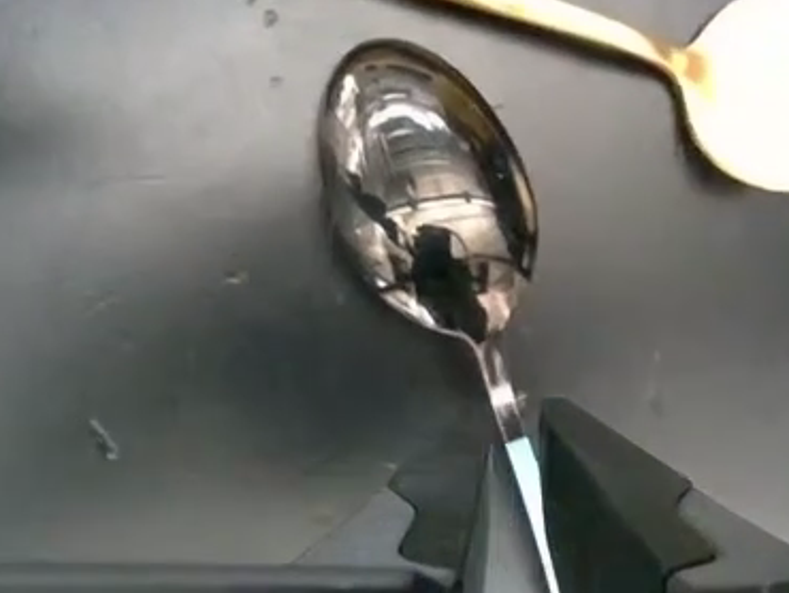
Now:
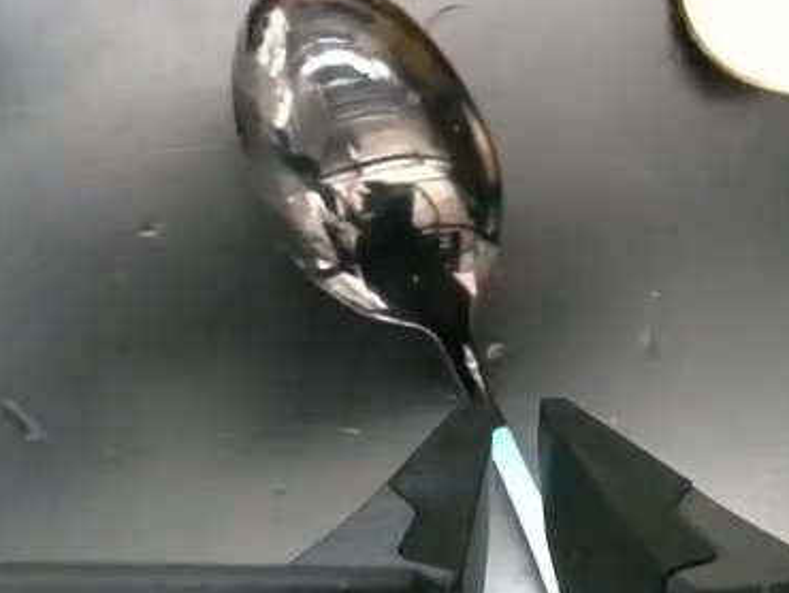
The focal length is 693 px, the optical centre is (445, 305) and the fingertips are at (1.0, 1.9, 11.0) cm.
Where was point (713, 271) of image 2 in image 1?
[709, 340]
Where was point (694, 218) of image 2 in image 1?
[693, 293]
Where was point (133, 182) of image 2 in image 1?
[223, 235]
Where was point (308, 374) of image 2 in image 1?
[355, 411]
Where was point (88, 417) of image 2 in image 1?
[161, 439]
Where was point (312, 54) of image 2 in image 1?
[378, 109]
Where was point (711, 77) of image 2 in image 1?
[708, 175]
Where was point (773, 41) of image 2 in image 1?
[759, 148]
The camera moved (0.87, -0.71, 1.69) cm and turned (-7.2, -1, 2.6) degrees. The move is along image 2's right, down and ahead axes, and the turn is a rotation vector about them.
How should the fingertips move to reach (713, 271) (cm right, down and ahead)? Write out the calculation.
Match in image 1: (709, 340)
Lens distortion: small
Corrected for the turn = (709, 340) rotated by (7.2, 1, -2.6) degrees = (723, 240)
Disparity in y = 240 - 271 = -31 px
Pixels from centre = 240 - 305 = -65 px
Depth = (focal length · move down - pixels from centre · move ahead) / disparity = (693 · (-0.71) - (-65) · 1.69) / (-31) = (-492.03 - (-109.85)) / (-31) = -382.18 / (-31) = 12.3 cm
Right of the camera = (x - centre x) · depth / focal length = (713 - 445) · 12.3 / 693 = 4.8 cm
Down from the camera = (y - centre y) · depth / focal length = (271 - 305) · 12.3 / 693 = -0.6 cm
From the fingertips = (right, down, depth) - fingertips = (4.8, -0.6, 12.3) - (1.0, 1.9, 11.0) = (3.8, -2.5, 1.3) cm
Would the fingertips close on that exact spot? no
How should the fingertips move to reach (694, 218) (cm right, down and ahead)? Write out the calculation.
Match in image 1: (693, 293)
Lens distortion: small
Corrected for the turn = (693, 293) rotated by (7.2, 1, -2.6) degrees = (707, 193)
Disparity in y = 193 - 218 = -25 px
Pixels from centre = 193 - 305 = -112 px
Depth = (focal length · move down - pixels from centre · move ahead) / disparity = (693 · (-0.71) - (-112) · 1.69) / (-25) = (-492.03 - (-189.28)) / (-25) = -302.75 / (-25) = 12.1 cm
Right of the camera = (x - centre x) · depth / focal length = (694 - 445) · 12.1 / 693 = 4.3 cm
Down from the camera = (y - centre y) · depth / focal length = (218 - 305) · 12.1 / 693 = -1.5 cm
From the fingertips = (right, down, depth) - fingertips = (4.3, -1.5, 12.1) - (1.0, 1.9, 11.0) = (3.3, -3.4, 1.1) cm
Would the fingertips close on that exact spot? no
